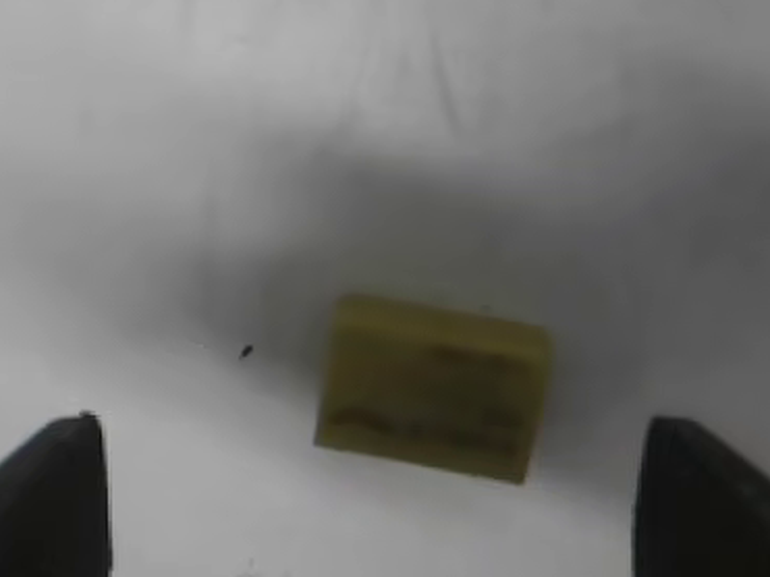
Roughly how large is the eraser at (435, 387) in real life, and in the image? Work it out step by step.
Real span: about 3.1 cm
Edge pixels: (326, 367), (542, 408)
Apparent span = sqrt((542 - 326)^2 + (408 - 367)^2) = 220 px
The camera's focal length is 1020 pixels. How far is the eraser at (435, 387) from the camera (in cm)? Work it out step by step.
Depth = focal length * real span / apparent span = 1020 * 3.1 / 220 = 14.4 cm
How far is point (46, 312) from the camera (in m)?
0.163
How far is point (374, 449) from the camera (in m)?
0.148
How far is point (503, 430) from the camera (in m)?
0.146
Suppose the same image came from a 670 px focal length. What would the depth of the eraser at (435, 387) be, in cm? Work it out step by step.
Depth = focal length * real span / apparent span = 670 * 3.1 / 220 = 9.4 cm
